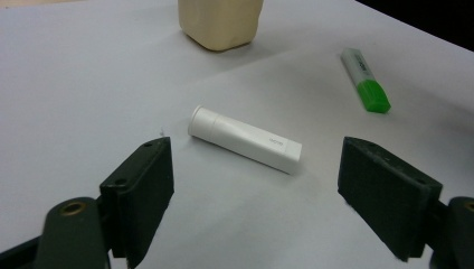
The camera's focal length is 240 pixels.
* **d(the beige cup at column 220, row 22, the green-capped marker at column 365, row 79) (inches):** 7
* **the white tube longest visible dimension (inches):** 3
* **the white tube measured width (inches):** 1
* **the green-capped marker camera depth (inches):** 11
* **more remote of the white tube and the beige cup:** beige cup
